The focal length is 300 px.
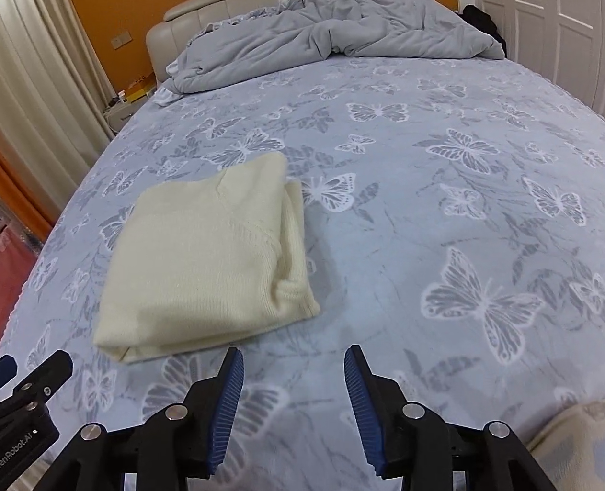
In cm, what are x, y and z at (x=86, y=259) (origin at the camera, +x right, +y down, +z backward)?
(-39.0, 1.3, -43.6)

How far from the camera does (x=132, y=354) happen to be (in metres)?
0.28

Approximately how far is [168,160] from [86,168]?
1306mm

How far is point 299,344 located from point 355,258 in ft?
0.37

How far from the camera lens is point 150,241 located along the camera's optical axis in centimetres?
30.0

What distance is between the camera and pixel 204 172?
0.52 meters

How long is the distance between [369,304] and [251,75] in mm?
988

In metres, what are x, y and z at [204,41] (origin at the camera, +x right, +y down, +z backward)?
(-0.459, -1.016, -1.146)

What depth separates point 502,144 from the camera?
431 millimetres

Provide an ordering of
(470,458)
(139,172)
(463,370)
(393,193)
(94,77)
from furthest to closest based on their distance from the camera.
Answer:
(94,77) > (139,172) > (393,193) > (463,370) > (470,458)

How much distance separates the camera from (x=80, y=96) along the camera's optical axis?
134.8 cm

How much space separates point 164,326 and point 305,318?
136 mm

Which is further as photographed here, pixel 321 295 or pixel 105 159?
pixel 105 159

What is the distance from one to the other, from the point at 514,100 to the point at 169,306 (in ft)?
2.89

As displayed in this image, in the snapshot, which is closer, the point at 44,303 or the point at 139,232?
the point at 139,232

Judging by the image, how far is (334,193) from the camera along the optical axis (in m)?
0.41

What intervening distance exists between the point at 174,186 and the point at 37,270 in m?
0.43

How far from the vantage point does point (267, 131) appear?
0.59 m

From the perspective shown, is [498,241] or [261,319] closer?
[261,319]

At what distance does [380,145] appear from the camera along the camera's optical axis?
47.0 cm

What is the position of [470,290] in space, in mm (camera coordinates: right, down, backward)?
(172, 41, -268)

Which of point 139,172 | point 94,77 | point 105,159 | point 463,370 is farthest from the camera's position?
point 94,77

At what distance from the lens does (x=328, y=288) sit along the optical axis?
30.4 cm
